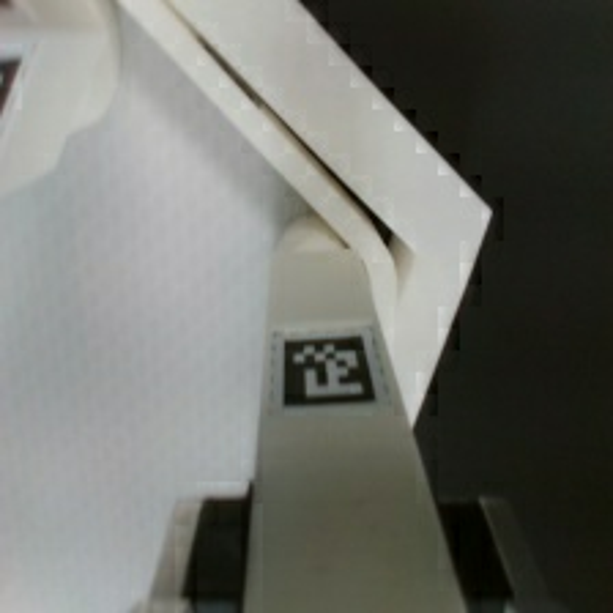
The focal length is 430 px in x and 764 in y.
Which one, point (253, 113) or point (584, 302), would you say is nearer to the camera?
point (253, 113)

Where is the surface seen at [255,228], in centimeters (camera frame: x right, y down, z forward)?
(-2.3, -1.7, 17.8)

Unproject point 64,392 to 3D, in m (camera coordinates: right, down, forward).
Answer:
(-0.105, 0.022, 0.185)

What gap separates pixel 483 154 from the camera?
0.179m

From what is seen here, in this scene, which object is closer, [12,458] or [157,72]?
[157,72]

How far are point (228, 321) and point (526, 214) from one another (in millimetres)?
129

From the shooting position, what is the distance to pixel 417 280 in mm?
156

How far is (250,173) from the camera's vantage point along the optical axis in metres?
0.174

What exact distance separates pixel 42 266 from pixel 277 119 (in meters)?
0.105

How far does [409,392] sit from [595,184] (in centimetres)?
9.8

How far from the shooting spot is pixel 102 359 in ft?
0.602

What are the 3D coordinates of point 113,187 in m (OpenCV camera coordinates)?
(-0.078, -0.025, 0.172)

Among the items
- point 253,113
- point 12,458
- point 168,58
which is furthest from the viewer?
point 12,458

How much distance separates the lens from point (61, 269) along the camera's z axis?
176mm

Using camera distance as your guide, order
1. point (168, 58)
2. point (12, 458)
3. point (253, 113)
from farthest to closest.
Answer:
point (12, 458) > point (168, 58) > point (253, 113)

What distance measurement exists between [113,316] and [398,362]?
0.383 ft

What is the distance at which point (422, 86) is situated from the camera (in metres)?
0.173

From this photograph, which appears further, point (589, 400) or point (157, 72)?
point (589, 400)

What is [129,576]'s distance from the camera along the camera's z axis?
20.2 centimetres

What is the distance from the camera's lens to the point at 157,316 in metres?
0.182

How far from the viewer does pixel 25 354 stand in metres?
0.181

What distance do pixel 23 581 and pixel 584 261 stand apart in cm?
26.5

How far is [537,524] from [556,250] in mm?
77
